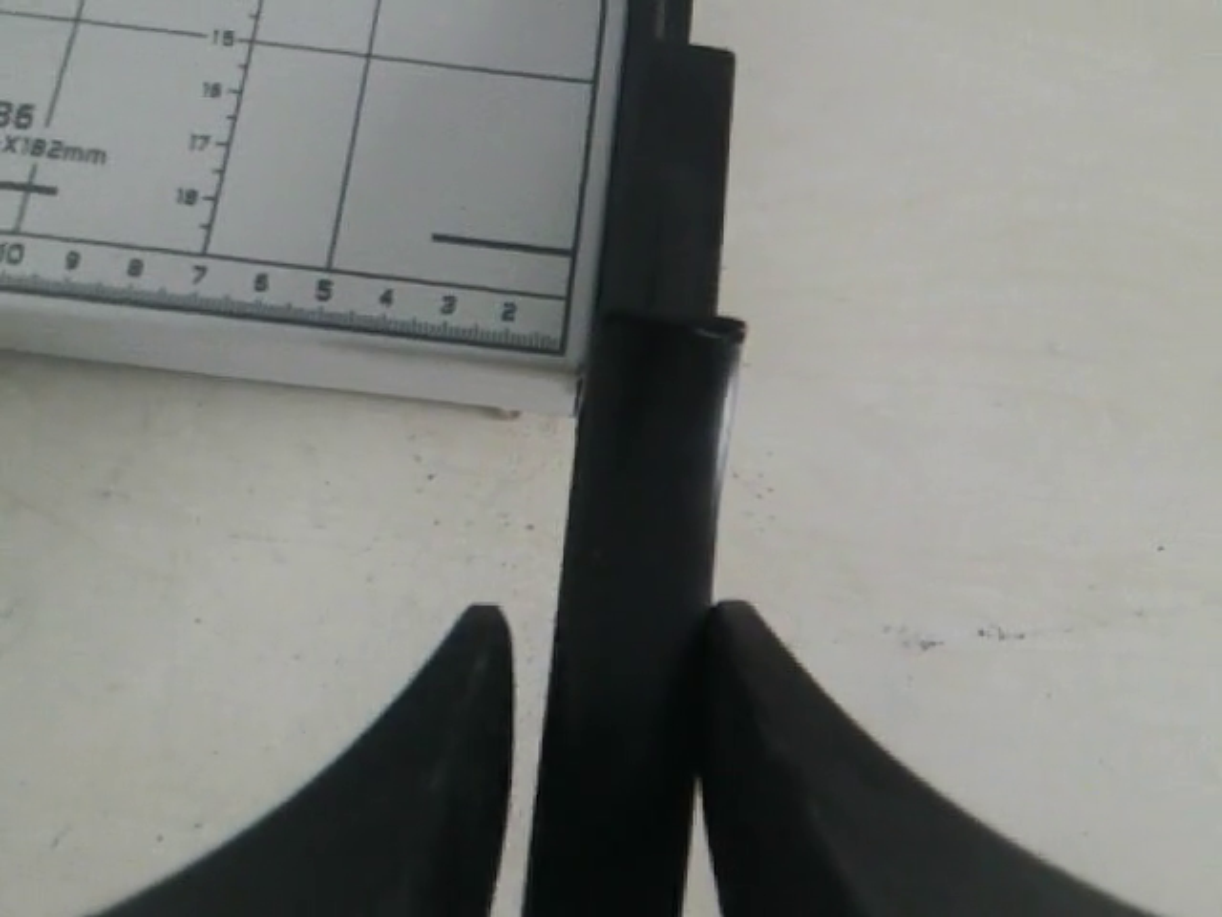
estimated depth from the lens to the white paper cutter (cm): 15.8
